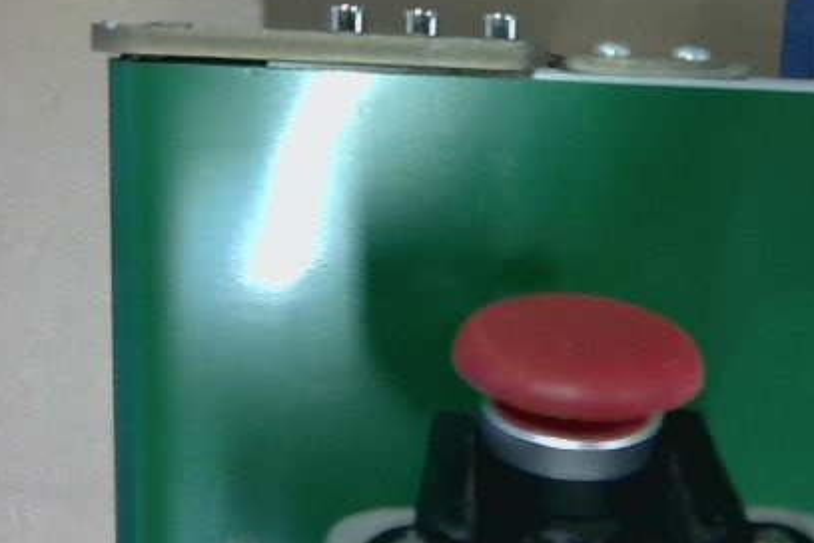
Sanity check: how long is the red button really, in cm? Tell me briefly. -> Judging from the image, the red button is about 4.0 centimeters long.
